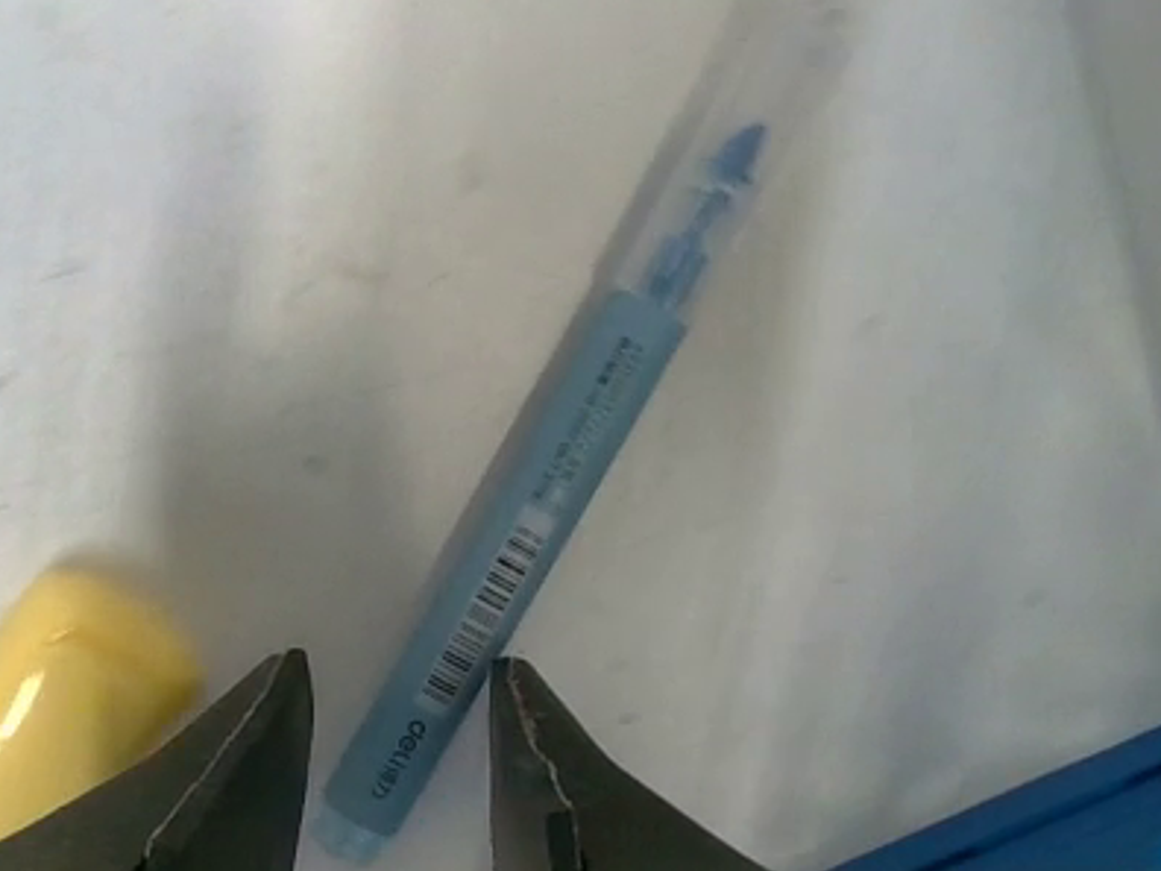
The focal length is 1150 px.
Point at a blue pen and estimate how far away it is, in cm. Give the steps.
Location: (581, 406)
Edge pixels: (340, 852), (748, 103)
Size in pixels = sqrt((748 - 340)^2 + (852 - 103)^2) = 853 px
True size ≈ 11.2 cm
Depth = focal length * true size / size in pixels = 1150 * 11.2 / 853 = 15.1 cm
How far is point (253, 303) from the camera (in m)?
0.136
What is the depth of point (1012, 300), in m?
0.163
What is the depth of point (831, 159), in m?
0.150
